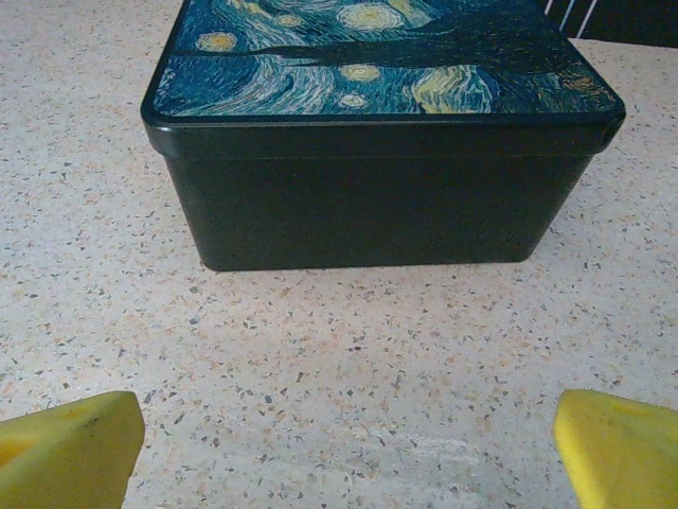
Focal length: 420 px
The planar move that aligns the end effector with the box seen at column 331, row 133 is 0.5cm to the left and 4.8cm up.
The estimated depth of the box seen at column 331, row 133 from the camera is 14.0cm.
